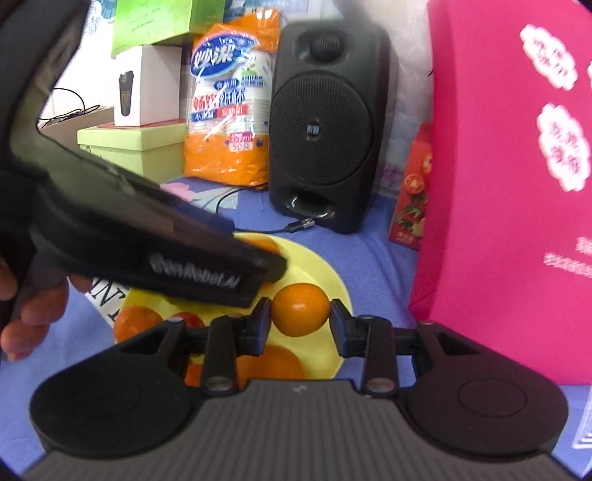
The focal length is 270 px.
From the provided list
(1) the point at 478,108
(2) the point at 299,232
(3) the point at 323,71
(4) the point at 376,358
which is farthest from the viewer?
(2) the point at 299,232

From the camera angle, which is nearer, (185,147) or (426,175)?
(426,175)

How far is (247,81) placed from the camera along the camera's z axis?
1.144 feet

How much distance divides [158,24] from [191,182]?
0.30 metres

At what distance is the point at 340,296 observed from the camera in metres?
0.22

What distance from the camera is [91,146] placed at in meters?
0.43

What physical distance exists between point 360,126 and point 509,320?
0.22 meters

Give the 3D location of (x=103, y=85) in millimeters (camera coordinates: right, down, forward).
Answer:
(-598, -460, 583)

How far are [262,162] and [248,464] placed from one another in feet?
1.26

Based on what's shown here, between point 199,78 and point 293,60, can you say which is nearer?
point 293,60

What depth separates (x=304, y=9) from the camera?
0.32 meters

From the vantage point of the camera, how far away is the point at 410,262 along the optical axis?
0.28 metres

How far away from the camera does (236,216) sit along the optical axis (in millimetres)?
338

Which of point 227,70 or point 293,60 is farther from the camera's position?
point 227,70

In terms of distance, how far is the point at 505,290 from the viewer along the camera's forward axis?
15.0 centimetres

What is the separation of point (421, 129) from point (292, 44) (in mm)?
172

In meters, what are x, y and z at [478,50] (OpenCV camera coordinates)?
(0.147, -0.151, 0.149)

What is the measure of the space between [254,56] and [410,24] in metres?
0.23

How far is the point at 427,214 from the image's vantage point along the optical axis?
0.716 ft

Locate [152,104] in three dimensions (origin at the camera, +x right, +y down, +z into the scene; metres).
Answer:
(-0.272, -0.244, 0.416)

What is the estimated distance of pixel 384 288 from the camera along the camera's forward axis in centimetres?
24.5

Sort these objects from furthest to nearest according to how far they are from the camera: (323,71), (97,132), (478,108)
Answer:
(97,132)
(323,71)
(478,108)

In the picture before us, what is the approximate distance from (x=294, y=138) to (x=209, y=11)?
0.30 metres
